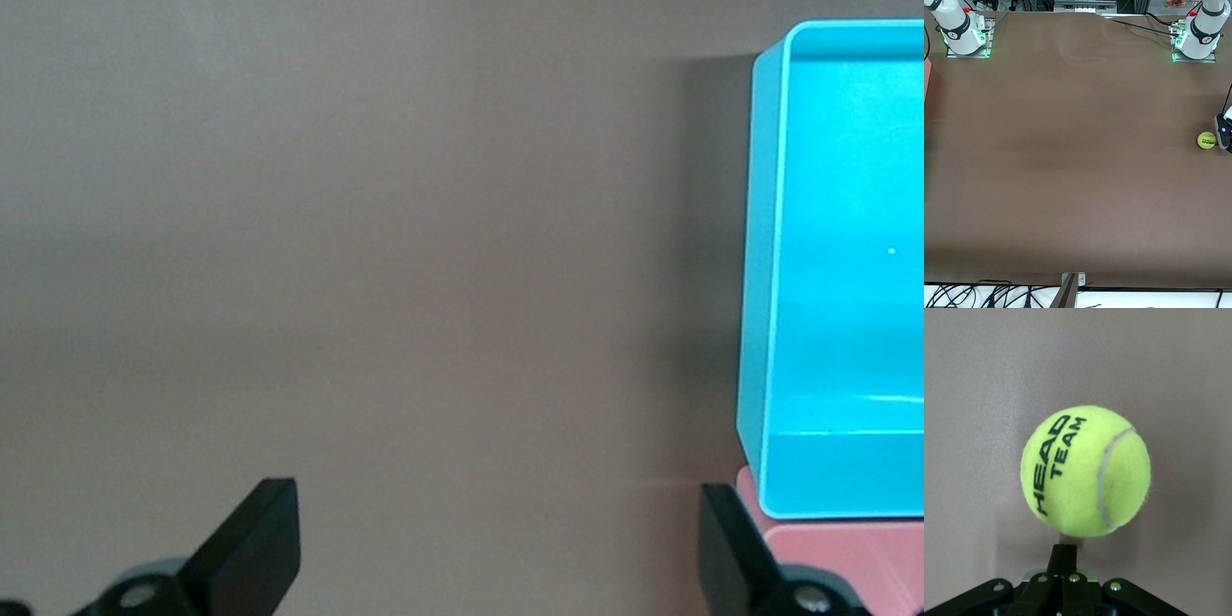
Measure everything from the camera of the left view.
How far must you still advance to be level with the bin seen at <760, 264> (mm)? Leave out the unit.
303
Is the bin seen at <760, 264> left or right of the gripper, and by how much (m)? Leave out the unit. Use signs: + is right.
+0.157
